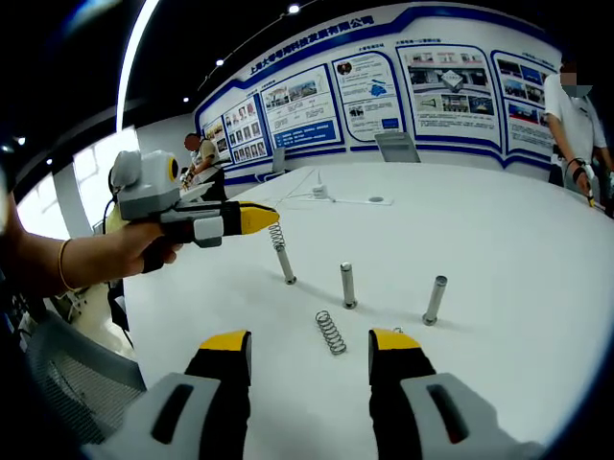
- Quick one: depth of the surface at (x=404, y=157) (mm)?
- 1342 millimetres.
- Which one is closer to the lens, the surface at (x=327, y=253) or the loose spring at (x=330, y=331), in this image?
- The loose spring at (x=330, y=331).
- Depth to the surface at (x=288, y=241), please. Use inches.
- 15.8 inches.
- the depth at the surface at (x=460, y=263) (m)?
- 0.231 metres.
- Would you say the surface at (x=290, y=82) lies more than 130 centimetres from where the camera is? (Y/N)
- Y.
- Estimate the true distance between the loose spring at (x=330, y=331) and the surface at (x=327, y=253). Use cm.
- 15.4 centimetres.
